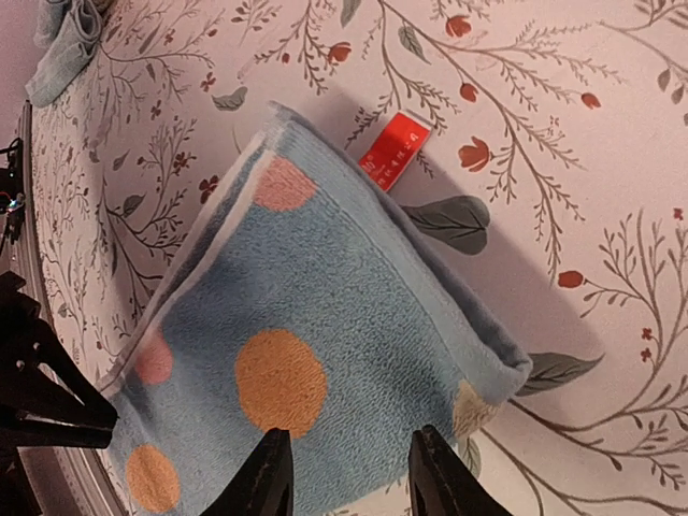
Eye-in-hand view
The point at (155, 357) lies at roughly 17.4 cm from the camera.
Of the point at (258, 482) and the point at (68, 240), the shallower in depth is the point at (258, 482).
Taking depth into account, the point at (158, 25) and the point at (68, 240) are 21.1 cm apart.
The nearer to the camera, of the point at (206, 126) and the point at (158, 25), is the point at (206, 126).
